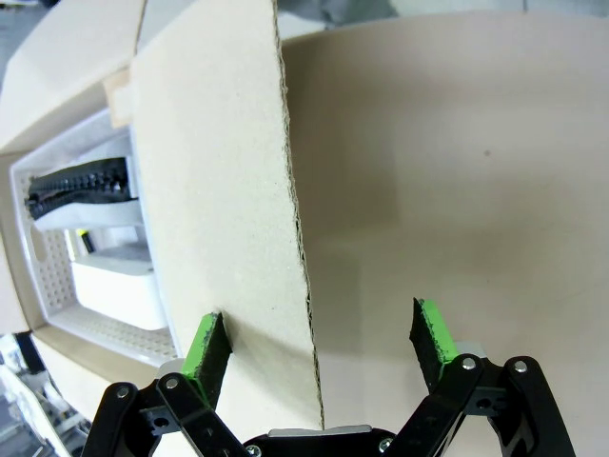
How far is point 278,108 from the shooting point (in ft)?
0.35

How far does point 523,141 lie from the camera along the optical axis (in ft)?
0.60

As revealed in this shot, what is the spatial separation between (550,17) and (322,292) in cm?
26.6

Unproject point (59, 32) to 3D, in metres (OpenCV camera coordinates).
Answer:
(-0.220, -0.182, 0.215)

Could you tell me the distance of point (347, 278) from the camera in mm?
261

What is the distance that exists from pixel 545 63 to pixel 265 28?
18.1 centimetres

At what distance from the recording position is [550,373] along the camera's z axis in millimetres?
206

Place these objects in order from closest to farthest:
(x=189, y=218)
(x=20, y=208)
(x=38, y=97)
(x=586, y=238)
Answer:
(x=189, y=218)
(x=586, y=238)
(x=38, y=97)
(x=20, y=208)

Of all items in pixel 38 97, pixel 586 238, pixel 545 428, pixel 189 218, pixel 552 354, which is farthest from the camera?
pixel 38 97

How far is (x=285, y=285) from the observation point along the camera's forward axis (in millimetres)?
125

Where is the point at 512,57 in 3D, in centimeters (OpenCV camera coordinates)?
(13.1, -11.3, 17.1)

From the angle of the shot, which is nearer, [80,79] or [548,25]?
[548,25]

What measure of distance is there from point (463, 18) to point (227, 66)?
165mm

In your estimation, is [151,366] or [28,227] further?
[28,227]

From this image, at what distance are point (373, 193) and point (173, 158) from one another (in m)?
0.14

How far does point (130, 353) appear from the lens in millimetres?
315

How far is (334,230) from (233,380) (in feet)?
0.43

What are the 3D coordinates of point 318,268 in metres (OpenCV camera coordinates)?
(0.010, 0.025, 0.270)

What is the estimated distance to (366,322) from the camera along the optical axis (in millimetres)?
263

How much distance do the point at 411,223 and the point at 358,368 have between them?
0.13 meters

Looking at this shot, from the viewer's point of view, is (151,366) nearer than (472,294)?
No

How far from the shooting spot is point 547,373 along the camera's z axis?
0.21 m

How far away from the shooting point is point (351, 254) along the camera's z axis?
0.26 metres
